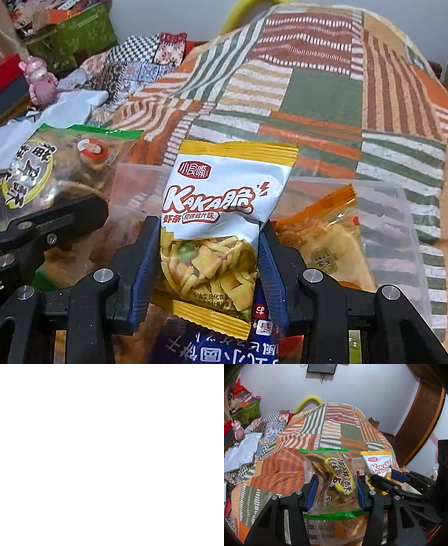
Is the orange-edged cracker packet at (325, 241) at a shallower depth than the green box at (74, 32)? (Y/N)
Answer: Y
Depth of the spot at (74, 141) from the viewer, in centimetres?
Answer: That's 12.8 centimeters.
I want to know how far the spot at (396, 12) is from the camera. Answer in centimetres.
Answer: It's 95.4 centimeters away.
In this image, is the spot at (257, 348) over 20 centimeters away from the camera? (Y/N)
Answer: N
What is the true 3D distance from the spot at (23, 235) to the orange-edged cracker packet at (325, 241), in centimetres?
Answer: Somewhere around 14.0 centimeters.
